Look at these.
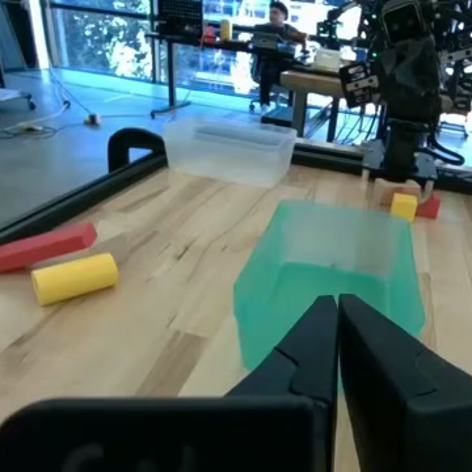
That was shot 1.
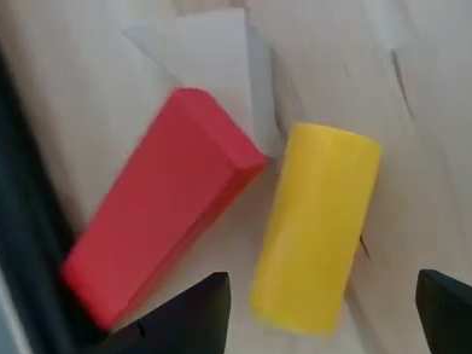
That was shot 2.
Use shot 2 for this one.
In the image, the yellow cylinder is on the right.
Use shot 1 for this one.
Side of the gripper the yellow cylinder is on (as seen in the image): left
